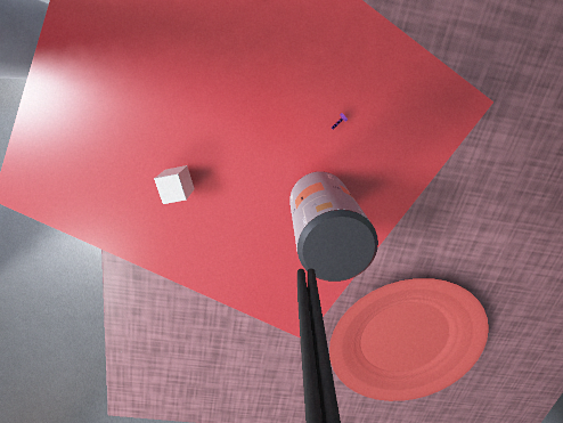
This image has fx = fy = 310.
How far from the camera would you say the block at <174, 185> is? 0.316 m
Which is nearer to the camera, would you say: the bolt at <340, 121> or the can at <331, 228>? the can
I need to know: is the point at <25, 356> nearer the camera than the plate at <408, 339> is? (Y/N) N
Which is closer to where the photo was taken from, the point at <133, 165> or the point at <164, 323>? the point at <133, 165>
